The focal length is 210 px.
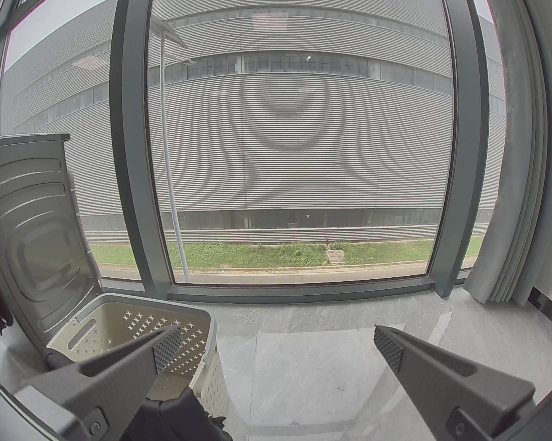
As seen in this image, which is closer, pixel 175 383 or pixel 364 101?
pixel 175 383

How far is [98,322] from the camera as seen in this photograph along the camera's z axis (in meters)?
0.417

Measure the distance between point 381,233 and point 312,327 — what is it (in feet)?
1.781

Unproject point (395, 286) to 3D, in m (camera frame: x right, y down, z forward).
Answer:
(0.626, 0.343, 0.960)

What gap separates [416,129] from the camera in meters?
0.777

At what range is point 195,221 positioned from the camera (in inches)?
35.28

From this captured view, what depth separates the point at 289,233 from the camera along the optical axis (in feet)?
3.032

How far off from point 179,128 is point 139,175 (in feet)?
0.834

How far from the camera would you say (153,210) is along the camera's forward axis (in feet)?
2.749

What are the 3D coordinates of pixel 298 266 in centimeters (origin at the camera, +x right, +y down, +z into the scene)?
(10.9, 22.1, 98.1)

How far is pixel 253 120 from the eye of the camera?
764 millimetres

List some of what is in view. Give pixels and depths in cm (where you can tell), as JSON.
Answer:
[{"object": "grey curtain", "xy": [511, 182]}, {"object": "basket", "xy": [117, 323], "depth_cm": 46.7}]

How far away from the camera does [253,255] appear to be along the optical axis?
3.138ft

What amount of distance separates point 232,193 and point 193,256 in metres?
0.370

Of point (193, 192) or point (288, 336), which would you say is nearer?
point (288, 336)

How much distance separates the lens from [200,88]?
71.2 cm

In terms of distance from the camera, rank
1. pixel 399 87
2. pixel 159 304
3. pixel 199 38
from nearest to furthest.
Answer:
pixel 159 304, pixel 199 38, pixel 399 87

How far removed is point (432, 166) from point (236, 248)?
1.016 meters
